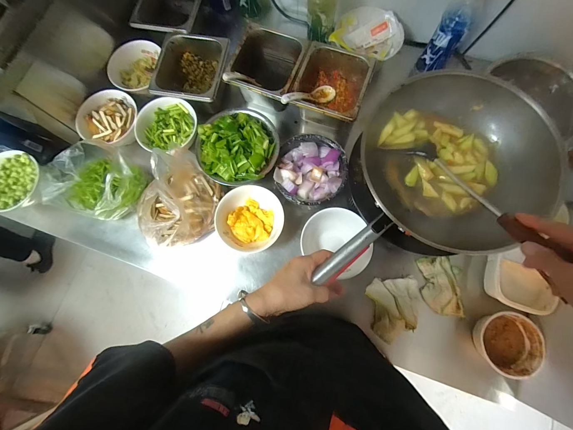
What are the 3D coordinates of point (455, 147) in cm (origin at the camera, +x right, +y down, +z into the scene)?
(33.5, -13.4, 52.1)

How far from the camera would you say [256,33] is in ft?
2.056

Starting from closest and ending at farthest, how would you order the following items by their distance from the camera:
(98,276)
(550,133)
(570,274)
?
(570,274)
(550,133)
(98,276)

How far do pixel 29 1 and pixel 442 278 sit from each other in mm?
964

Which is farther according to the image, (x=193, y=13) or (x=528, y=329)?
(x=193, y=13)

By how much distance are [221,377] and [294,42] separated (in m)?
0.704

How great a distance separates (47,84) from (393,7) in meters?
0.825

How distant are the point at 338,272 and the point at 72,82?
725 millimetres

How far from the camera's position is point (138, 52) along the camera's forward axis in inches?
26.54

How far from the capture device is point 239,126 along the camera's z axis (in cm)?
58.7

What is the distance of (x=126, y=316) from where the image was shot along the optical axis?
1.433 meters

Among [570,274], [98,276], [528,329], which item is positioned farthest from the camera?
[98,276]

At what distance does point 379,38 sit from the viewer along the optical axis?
2.227 ft

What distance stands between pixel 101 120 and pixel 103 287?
3.767 feet

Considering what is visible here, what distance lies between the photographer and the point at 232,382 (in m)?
0.232

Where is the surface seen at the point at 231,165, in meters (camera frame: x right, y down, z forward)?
(-0.116, -0.105, 0.553)

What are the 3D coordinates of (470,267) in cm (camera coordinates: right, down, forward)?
(43.0, 12.2, 61.2)

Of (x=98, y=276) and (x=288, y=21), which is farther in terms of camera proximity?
(x=98, y=276)

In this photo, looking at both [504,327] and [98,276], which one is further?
[98,276]

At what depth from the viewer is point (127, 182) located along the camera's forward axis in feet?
1.921

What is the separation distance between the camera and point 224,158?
0.557 meters

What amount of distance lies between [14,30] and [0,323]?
5.663ft

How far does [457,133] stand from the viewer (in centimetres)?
52.6
